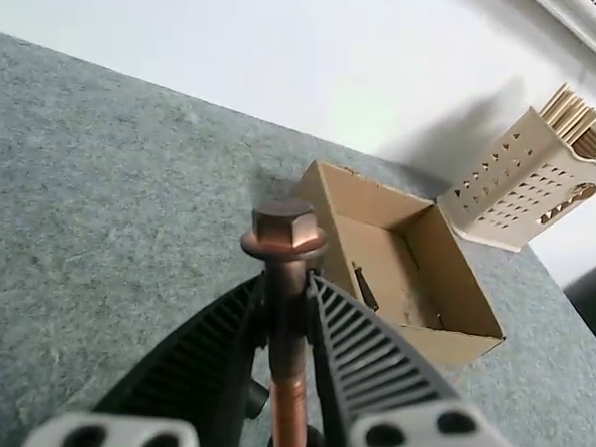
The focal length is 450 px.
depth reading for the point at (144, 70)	41.0 cm
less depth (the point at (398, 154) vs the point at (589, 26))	the point at (589, 26)
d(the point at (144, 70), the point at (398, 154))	33.0 cm
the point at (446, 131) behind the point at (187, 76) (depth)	15.9 cm
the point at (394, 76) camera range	49.6 cm
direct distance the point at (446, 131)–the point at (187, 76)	33.7 cm
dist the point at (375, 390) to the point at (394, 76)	46.3 cm
